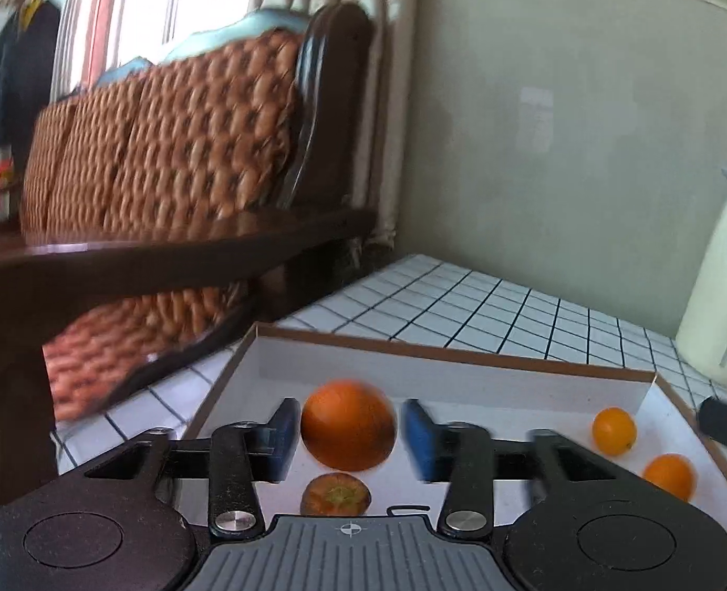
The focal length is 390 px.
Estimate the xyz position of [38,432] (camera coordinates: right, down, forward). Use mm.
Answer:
(-274, 112, 231)

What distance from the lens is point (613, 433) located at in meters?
0.219

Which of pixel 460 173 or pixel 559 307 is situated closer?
pixel 559 307

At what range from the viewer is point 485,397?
26.9 centimetres

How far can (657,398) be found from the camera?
0.246 meters

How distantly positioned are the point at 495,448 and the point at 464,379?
7.12 inches

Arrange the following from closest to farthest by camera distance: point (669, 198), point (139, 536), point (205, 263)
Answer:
point (139, 536), point (205, 263), point (669, 198)

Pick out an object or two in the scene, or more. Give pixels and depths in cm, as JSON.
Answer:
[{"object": "white tray", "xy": [457, 371], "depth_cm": 26.4}, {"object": "persimmon-like fruit", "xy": [336, 494], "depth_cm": 16.5}, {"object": "orange", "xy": [349, 423], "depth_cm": 12.7}, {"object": "wooden sofa", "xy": [168, 213], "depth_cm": 59.0}]

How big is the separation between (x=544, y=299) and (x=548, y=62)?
0.356 m

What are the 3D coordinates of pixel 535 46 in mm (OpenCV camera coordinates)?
(259, -377, 463)

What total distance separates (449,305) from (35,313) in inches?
16.22

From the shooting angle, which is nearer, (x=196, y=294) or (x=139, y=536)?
(x=139, y=536)

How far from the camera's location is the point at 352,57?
516mm

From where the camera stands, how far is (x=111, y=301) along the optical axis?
0.257m

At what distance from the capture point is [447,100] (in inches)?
22.05

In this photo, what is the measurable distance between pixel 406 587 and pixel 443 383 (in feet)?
0.752

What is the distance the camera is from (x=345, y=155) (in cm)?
58.2

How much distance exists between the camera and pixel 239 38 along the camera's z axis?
57.0 cm
